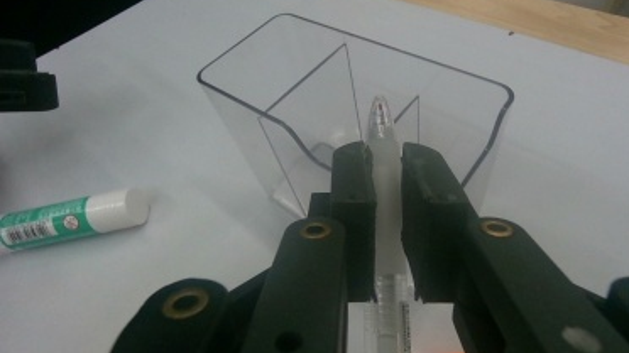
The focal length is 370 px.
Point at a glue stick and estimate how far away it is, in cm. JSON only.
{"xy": [75, 218], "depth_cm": 22.8}
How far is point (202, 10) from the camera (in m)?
0.416
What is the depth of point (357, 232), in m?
0.079
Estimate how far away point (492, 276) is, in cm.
6.2
